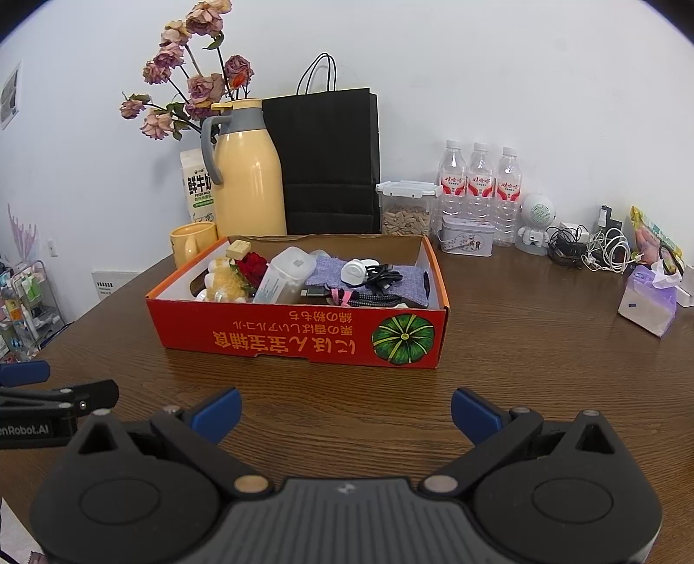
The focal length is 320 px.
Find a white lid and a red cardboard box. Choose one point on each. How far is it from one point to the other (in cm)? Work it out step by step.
White lid: at (295, 263), depth ≈ 35.3 cm
Red cardboard box: at (319, 333), depth ≈ 30.4 cm
Gap across the image ≈ 8.1 cm
Depth gap = 35.3 − 30.4 = 4.9 cm
Straight-line distance = √(gap across the image² + depth gap²) = √(8.1² + 4.9²) = 9.5 cm
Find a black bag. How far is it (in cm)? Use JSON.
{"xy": [324, 136], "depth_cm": 57.5}
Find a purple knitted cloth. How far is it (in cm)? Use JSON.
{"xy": [326, 275], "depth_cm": 37.3}
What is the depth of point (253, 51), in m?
0.578
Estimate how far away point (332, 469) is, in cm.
22.0
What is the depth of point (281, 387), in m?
0.298
